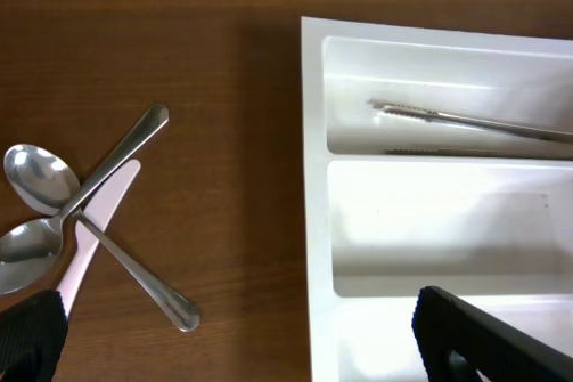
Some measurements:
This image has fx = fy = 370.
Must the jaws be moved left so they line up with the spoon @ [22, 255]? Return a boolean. true
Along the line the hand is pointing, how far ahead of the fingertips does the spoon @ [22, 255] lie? about 14.3 cm
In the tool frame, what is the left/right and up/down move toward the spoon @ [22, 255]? left 16.0 cm, down 9.6 cm
